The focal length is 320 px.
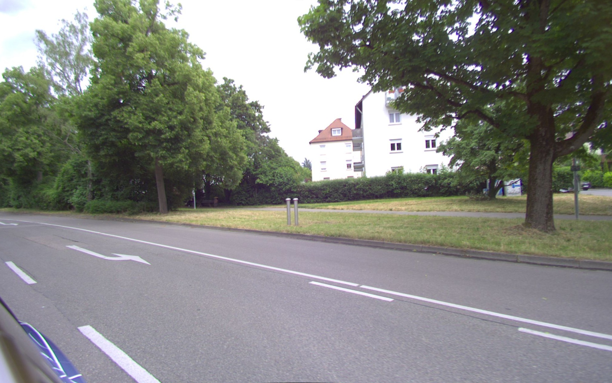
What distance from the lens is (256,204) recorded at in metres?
32.1

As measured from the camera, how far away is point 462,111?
30.2 ft

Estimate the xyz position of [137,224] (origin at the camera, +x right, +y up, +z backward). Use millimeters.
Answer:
(-9515, -1906, -18444)

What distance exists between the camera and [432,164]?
3110 cm

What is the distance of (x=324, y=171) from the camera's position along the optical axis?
54392 mm

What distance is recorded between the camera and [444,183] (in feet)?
91.4

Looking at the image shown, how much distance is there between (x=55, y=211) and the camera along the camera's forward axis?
29.9 metres

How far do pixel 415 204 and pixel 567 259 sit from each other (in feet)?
58.1

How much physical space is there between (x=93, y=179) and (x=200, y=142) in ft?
42.3

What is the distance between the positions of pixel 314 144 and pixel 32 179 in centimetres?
3797

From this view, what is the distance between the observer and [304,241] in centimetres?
1001

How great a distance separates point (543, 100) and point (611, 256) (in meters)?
3.90

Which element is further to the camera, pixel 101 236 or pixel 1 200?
pixel 1 200

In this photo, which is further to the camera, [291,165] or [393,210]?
[291,165]

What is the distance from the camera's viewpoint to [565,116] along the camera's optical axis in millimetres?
9598

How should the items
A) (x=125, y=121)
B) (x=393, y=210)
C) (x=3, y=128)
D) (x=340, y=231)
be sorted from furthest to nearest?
(x=3, y=128) → (x=393, y=210) → (x=125, y=121) → (x=340, y=231)

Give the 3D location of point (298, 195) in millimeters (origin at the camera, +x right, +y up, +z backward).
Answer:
(-228, -436, -29983)

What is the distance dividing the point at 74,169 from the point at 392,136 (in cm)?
2833

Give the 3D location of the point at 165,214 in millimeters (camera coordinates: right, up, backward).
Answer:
(-8722, -1490, -20400)

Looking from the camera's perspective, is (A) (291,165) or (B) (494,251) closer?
(B) (494,251)

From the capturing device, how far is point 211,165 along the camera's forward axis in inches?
804

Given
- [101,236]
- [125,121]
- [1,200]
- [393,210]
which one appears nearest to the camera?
[101,236]

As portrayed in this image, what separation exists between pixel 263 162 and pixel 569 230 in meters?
26.3
